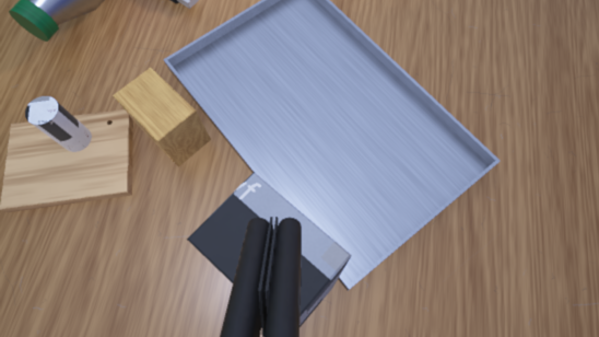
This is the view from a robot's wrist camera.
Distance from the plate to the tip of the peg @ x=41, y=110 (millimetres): 41
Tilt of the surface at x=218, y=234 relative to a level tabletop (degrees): 0
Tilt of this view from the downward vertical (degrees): 23
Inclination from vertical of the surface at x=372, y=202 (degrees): 90
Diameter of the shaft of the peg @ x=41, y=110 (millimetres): 21
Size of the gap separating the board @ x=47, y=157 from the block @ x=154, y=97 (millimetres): 4
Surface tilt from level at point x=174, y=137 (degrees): 90
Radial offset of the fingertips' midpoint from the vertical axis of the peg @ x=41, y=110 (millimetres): 192
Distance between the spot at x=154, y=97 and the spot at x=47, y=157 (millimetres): 98
